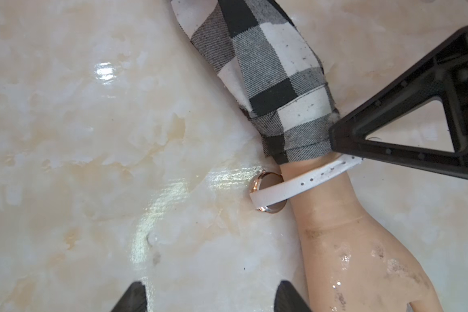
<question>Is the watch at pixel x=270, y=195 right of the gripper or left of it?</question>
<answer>Right.</answer>
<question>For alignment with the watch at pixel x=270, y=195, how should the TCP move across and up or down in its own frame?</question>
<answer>Right by 1.5 inches, down by 1.1 inches.</answer>
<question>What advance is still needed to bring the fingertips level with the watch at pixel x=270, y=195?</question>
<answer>3.6 inches.</answer>
